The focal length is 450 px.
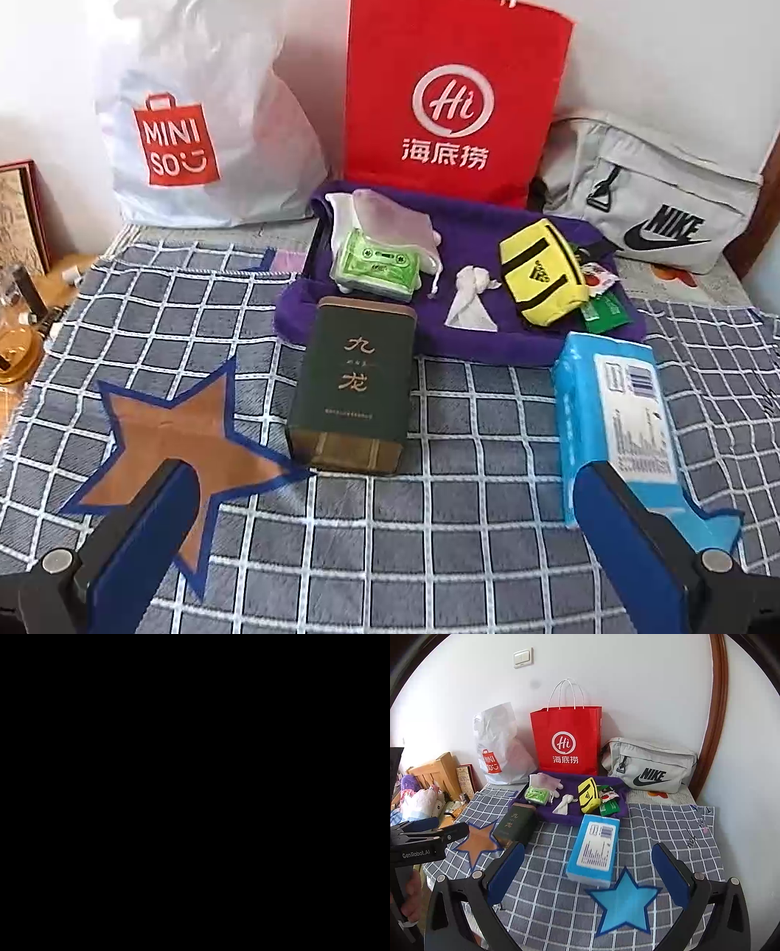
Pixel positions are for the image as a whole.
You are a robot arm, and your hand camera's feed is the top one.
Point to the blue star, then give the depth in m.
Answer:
[714,524], 0.298 m

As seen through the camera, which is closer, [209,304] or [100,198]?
[209,304]

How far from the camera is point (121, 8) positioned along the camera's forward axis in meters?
0.281

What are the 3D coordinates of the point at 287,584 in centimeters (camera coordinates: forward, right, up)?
(26.0, -6.8, -17.8)

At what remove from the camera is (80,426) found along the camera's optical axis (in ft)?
1.010

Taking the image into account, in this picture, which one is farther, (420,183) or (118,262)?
(420,183)

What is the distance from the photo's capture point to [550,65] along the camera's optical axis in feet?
1.322

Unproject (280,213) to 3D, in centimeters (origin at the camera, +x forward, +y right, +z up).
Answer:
(48.8, -12.2, 11.7)

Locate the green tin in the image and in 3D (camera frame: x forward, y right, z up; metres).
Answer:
(354, 388), at (0.304, -0.025, -0.048)

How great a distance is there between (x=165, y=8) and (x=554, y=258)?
43.4 centimetres

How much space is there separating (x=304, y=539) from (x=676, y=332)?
0.468 m

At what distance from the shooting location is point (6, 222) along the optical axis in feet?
1.924

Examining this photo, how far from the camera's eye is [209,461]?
12.33 inches

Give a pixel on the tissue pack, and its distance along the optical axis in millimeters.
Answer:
(619, 413), 316 millimeters

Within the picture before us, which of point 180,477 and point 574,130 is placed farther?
point 574,130

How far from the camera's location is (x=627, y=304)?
0.442m

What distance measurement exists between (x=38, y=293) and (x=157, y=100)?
518 mm

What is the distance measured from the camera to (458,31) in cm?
38.4

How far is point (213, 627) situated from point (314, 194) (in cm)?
43.2

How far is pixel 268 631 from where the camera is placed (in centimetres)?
23.6
